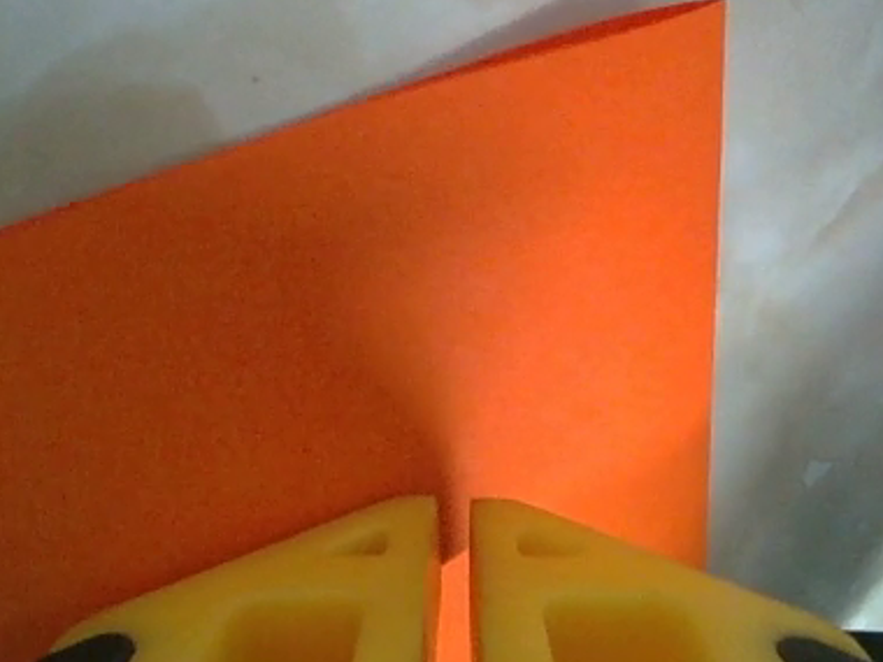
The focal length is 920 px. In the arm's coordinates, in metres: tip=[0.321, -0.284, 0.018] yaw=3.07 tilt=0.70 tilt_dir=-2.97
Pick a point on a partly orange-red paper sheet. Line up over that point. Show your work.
Partly orange-red paper sheet: pixel (442, 284)
Where the gripper would land: (442, 535)
Offset right in the picture ≈ -0.001 m
Offset up in the picture ≈ 0.029 m
Picture right, in the arm's axes = (cos(yaw), sin(yaw)) = (cos(3.07), sin(3.07)) = (-0.997, 0.072)
Picture up, in the arm's axes = (-sin(yaw), cos(yaw)) = (-0.072, -0.997)
Move = offset right * picture right + offset up * picture up = -0.001 * (-0.997, 0.072) + 0.029 * (-0.072, -0.997) = (-0.001, -0.029) m
New position = tip + move = (0.321, -0.284) + (-0.001, -0.029) = (0.320, -0.313) m
Distance to move = sqrt((-0.001)^2 + (-0.029)^2) = 0.029 m
Lined up already (within 0.02 m)? 0.029 >= 0.02, so no
